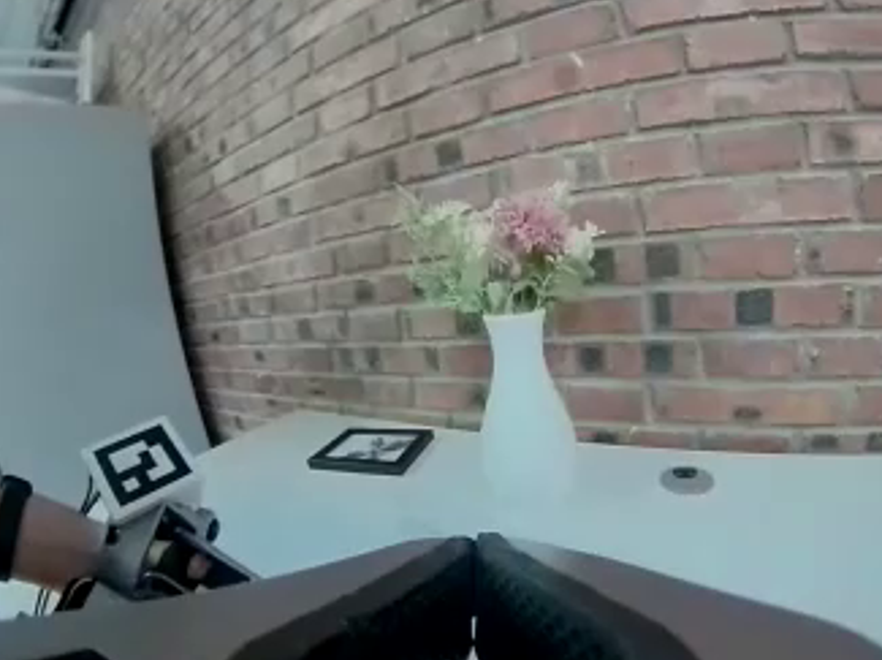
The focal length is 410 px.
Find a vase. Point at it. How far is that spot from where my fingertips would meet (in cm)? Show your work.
Where the fingertips would meet: pixel (449, 526), depth: about 10.7 cm
Vase: pixel (525, 438), depth: about 38.6 cm
Ahead = object depth - fingertip depth = 38.6 - 10.7 = 27.9 cm
Right of the fingertips: about 5.5 cm
Down from the fingertips: about 4.9 cm
Total distance = sqrt(ahead^2 + right^2 + down^2) = sqrt(27.9^2 + 5.5^2 + 4.9^2) = 28.9 cm
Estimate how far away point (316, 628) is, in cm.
6.0
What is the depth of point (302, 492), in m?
0.502
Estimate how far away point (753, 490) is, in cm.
37.4
